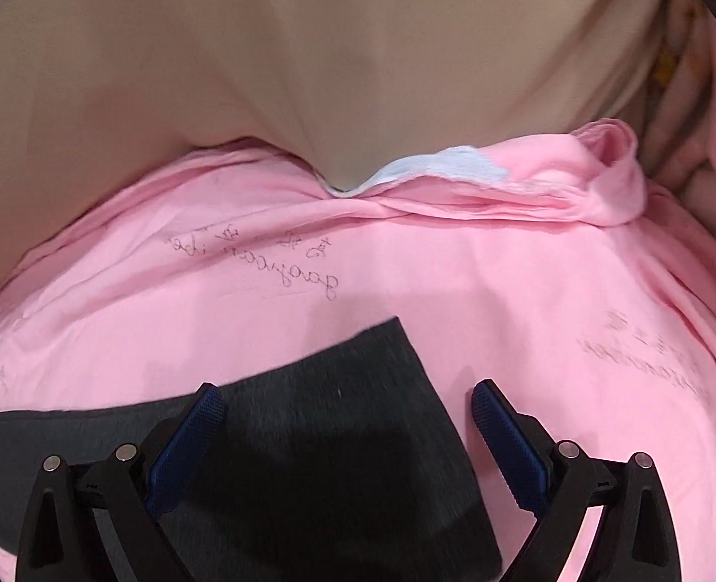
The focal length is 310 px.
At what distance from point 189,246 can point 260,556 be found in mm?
145

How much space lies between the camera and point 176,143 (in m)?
0.171

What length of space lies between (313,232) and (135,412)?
4.75 inches

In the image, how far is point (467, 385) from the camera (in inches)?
3.89

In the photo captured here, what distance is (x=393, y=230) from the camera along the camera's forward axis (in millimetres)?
139

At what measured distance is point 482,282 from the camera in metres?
0.118

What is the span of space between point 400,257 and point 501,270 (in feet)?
0.144

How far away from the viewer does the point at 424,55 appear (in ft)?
0.401

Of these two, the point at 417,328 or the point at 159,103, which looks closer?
the point at 417,328

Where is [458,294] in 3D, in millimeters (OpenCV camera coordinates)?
(39, 1, 118)

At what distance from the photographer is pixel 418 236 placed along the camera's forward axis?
135 millimetres

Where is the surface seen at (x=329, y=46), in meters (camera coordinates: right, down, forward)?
(-0.012, -0.116, 0.113)

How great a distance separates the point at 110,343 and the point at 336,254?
0.132 meters

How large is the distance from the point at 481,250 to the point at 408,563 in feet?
0.403

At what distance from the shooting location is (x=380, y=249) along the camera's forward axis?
5.31 inches

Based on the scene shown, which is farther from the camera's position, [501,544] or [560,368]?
[560,368]

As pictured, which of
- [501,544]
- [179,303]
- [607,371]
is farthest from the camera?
[179,303]

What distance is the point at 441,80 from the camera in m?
0.135

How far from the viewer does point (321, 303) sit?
0.125 m

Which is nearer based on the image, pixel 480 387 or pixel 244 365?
pixel 480 387

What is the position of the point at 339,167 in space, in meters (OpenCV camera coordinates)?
(-0.010, -0.067, 0.159)

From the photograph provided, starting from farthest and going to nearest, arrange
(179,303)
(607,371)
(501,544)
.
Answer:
(179,303) → (607,371) → (501,544)

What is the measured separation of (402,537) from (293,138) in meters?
0.195
